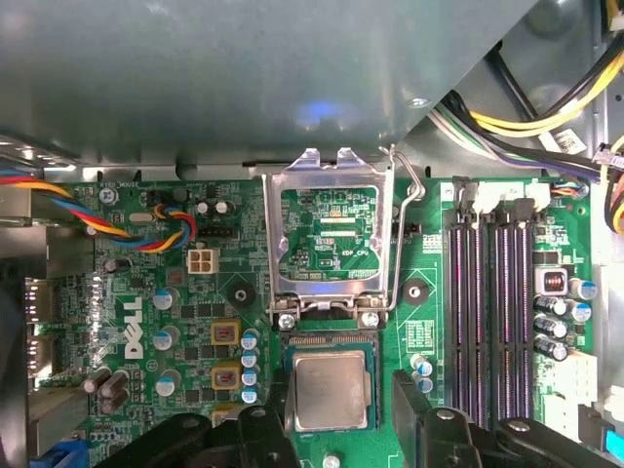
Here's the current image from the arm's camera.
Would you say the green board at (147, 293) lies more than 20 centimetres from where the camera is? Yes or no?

No

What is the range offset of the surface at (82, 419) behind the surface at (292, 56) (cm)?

8.5 centimetres

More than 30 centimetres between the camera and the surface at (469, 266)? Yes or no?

No

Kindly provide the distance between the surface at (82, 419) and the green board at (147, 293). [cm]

5.8 centimetres

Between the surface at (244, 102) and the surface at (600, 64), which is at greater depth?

The surface at (600, 64)

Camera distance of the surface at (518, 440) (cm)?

9.9 centimetres

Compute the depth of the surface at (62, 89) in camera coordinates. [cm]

8.7 centimetres

